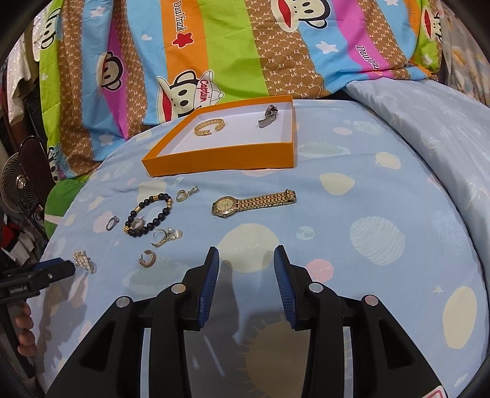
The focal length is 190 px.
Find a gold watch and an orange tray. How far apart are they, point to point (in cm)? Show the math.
Gold watch: at (253, 202), depth ≈ 17.7 cm
Orange tray: at (220, 158), depth ≈ 21.1 cm
Gap across the image ≈ 6.2 cm
Depth gap = 21.1 − 17.7 = 3.4 cm
Straight-line distance = √(gap across the image² + depth gap²) = √(6.2² + 3.4²) = 7.1 cm
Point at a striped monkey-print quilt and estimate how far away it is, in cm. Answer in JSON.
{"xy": [230, 52], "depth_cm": 40.9}
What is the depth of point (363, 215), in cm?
14.0
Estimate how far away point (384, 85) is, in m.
0.29
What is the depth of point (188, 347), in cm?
9.9
